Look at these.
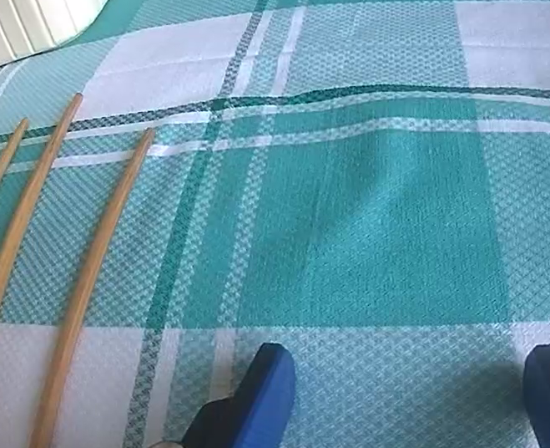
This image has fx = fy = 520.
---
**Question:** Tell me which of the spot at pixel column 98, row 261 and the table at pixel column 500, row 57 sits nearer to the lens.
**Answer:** spot at pixel column 98, row 261

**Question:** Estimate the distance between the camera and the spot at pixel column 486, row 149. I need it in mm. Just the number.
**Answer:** 158

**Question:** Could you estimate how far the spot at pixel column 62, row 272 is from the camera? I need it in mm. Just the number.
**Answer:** 164

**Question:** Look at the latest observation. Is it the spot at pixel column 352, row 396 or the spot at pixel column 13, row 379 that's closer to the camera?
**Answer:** spot at pixel column 352, row 396

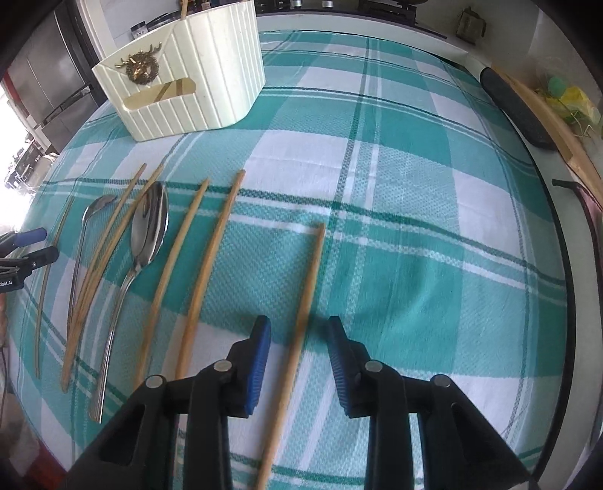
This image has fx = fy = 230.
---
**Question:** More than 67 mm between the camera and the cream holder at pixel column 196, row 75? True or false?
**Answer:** True

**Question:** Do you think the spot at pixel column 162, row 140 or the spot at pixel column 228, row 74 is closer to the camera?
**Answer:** spot at pixel column 228, row 74

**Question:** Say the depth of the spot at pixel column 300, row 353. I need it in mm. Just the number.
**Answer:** 121

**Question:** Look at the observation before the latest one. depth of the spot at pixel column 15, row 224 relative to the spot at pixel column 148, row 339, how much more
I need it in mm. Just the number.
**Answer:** 40

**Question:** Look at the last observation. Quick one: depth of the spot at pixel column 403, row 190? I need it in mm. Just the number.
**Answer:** 158

